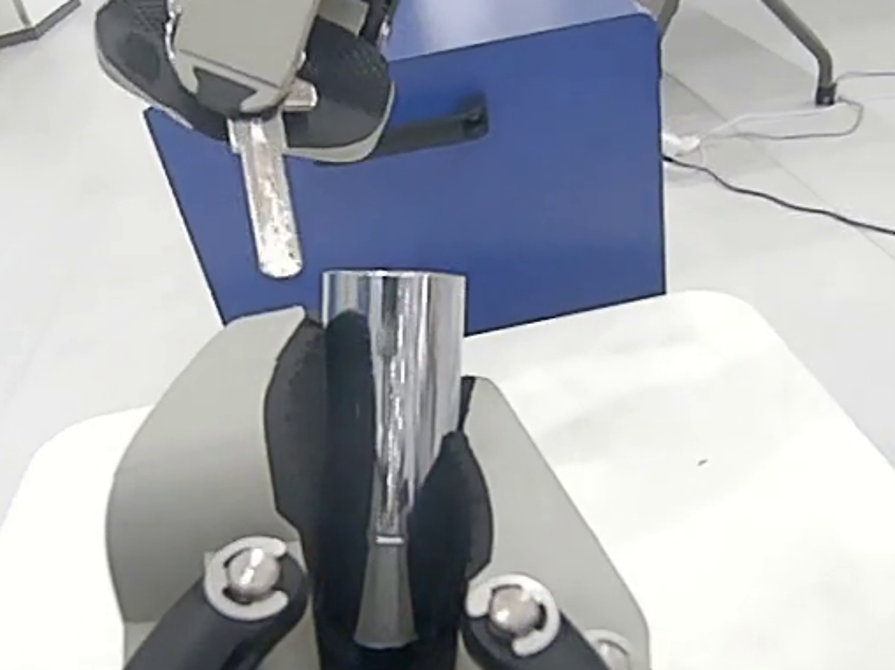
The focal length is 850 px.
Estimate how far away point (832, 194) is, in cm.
200.1
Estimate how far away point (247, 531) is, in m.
0.092
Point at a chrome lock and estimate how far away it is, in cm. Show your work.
Location: (391, 400)
Opposite edges: (393, 271), (393, 648)
Size in pixels = 648 - 271 = 377 px
Actual size: about 5.0 cm
Depth = focal length * actual size / size in pixels = 850 * 5.0 / 377 = 11.3 cm
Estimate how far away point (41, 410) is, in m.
1.918
